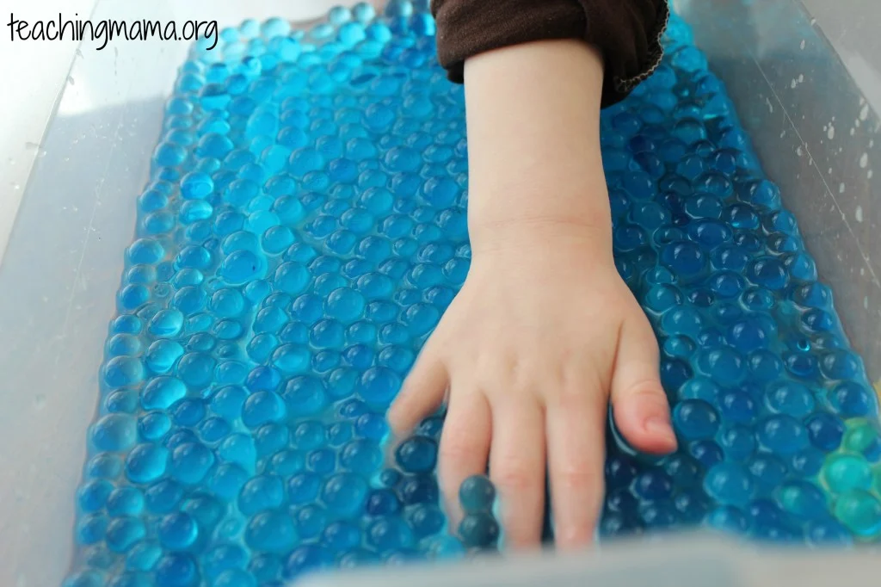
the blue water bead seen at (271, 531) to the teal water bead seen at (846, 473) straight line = 169 mm
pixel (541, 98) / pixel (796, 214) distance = 104 mm
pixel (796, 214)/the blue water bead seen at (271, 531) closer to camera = the blue water bead seen at (271, 531)
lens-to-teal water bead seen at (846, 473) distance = 382 mm
